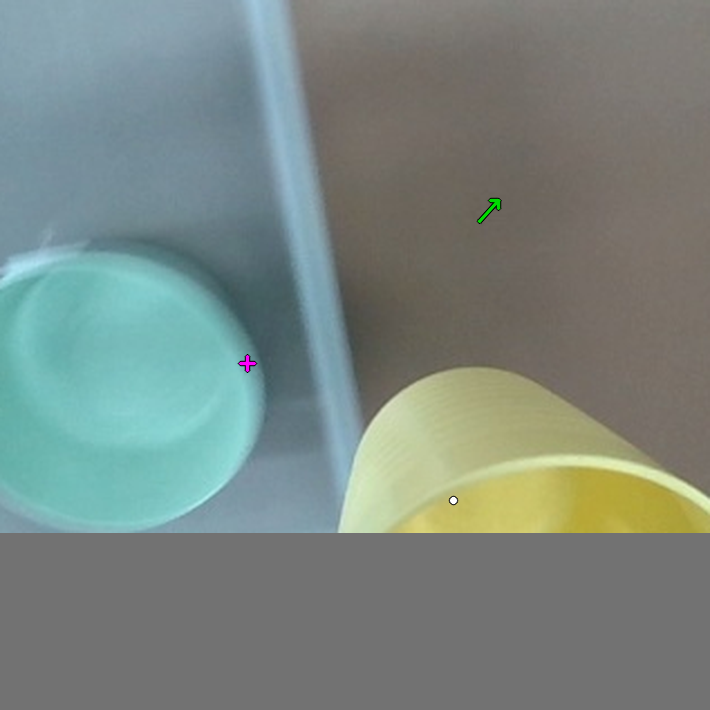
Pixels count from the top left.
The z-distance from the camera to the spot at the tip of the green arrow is 0.37 meters.
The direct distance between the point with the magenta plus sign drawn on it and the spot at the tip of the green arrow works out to 0.13 meters.
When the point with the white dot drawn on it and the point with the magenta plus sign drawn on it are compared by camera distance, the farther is the point with the magenta plus sign drawn on it.
